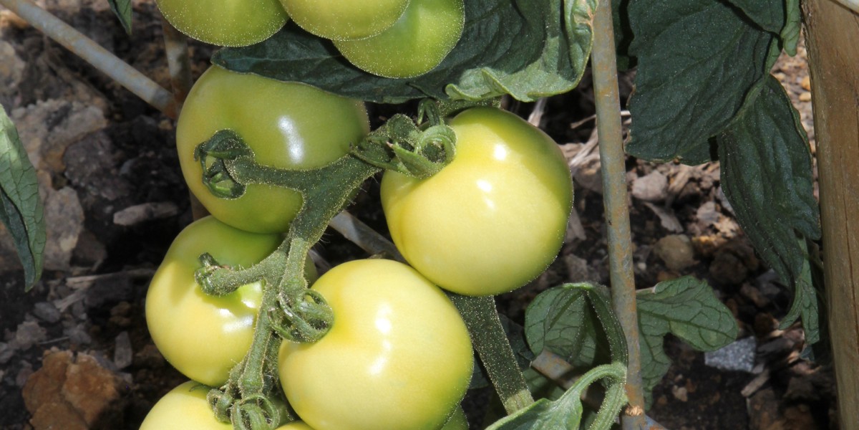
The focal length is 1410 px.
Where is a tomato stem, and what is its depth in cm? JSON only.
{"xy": [494, 350], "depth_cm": 52.1}
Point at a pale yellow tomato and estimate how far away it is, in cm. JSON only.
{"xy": [484, 207], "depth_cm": 47.0}
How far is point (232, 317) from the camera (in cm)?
50.3
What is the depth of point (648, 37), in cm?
50.7
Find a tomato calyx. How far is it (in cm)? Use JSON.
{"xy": [217, 162], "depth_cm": 49.0}
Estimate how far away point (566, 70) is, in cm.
43.2
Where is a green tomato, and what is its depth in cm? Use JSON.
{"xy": [269, 137], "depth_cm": 50.2}
